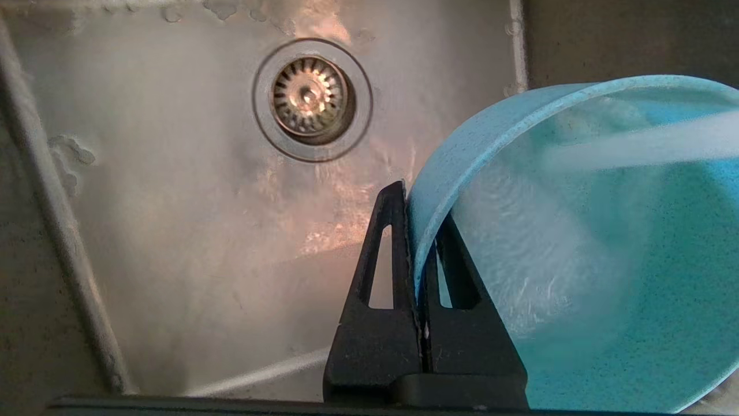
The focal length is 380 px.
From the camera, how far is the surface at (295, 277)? About 0.390 metres.
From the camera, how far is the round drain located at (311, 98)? About 0.364 metres.
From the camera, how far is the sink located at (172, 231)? About 0.347 metres.
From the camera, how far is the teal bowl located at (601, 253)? About 0.176 metres.
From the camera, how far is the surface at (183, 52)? About 0.321 metres.
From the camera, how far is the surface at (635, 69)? About 0.316 metres.
